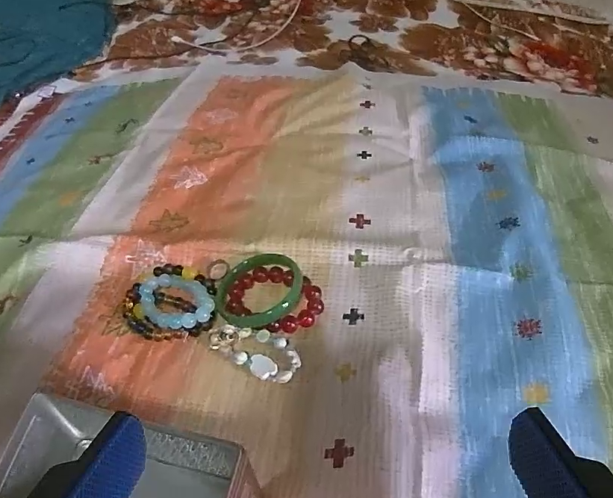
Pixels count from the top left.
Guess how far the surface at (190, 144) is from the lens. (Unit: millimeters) about 544 mm
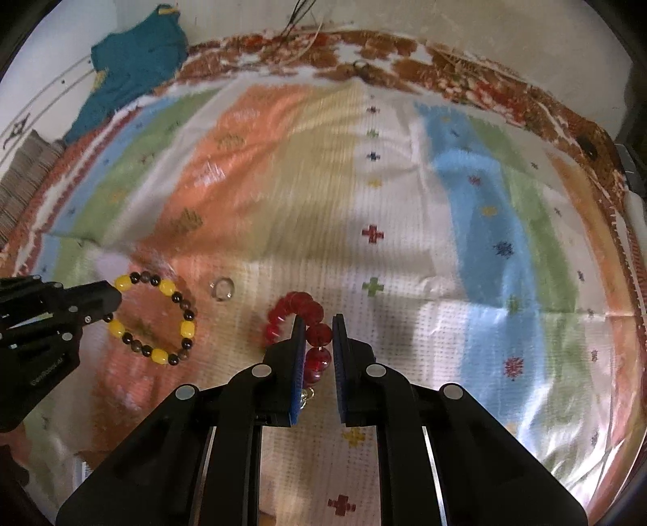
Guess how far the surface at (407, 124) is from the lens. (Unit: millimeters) about 316 mm
